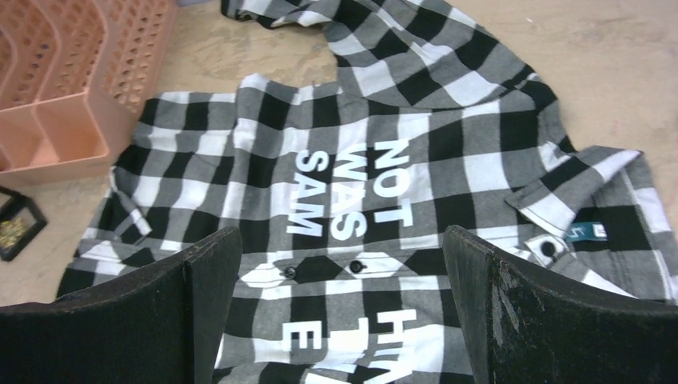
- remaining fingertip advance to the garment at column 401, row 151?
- Looks like 0.187 meters.
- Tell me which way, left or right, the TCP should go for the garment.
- I'd say right.
